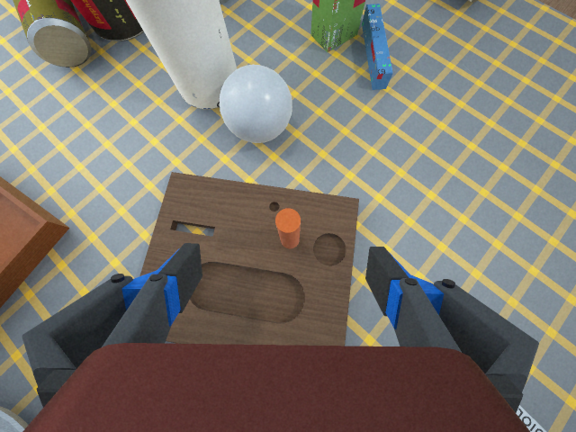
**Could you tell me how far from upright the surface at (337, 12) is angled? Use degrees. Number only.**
0

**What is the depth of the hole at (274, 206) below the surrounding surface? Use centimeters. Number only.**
0.6

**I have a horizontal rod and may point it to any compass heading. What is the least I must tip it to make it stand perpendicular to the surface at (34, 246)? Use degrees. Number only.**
0

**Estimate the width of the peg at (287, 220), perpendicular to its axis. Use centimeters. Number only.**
1.6

